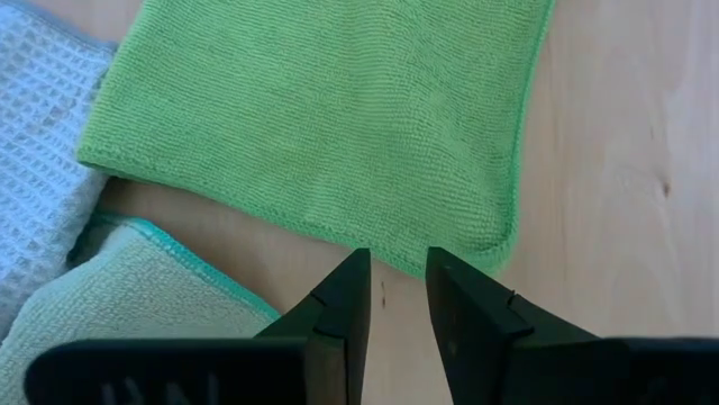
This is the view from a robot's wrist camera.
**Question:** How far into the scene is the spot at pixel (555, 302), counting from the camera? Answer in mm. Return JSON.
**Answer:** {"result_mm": 161}

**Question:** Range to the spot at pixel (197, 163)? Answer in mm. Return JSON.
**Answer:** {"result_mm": 166}

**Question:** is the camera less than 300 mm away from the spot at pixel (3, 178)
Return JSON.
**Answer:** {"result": true}

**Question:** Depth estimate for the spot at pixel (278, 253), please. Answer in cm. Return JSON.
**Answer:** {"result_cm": 17.2}

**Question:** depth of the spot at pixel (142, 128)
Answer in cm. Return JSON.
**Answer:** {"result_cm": 16.3}

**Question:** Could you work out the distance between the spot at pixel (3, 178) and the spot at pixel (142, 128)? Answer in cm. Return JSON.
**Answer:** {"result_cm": 7.4}

